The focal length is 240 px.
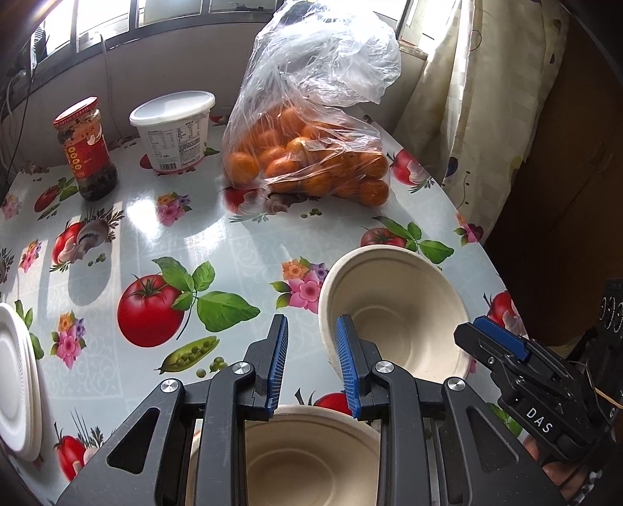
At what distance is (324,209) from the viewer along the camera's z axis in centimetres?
27.5

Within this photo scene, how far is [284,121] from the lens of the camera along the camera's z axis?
27.7 cm

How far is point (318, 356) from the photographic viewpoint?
0.179 metres

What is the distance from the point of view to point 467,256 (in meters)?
0.264

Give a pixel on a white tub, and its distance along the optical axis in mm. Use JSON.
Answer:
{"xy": [175, 129], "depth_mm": 218}

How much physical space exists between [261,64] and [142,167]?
0.750ft

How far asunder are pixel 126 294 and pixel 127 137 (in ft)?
1.170

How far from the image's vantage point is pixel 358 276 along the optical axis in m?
0.182

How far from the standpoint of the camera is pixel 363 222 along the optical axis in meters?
0.274

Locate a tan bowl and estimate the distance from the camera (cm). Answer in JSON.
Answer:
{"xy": [308, 463], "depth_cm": 12.7}

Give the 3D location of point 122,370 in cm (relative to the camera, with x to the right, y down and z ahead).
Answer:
(-15.3, 8.9, 13.5)

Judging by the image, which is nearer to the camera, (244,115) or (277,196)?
(244,115)

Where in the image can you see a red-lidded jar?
(88, 152)

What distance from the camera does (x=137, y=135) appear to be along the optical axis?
0.322 m

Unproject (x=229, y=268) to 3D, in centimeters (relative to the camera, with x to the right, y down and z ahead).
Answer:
(-7.3, 0.6, 21.0)

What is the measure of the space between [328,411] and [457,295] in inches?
5.64

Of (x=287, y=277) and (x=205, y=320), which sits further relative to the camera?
(x=287, y=277)

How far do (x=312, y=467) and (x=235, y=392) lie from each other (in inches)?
4.97

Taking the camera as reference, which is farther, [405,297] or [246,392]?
[405,297]

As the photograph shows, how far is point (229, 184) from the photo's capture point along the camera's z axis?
0.274m
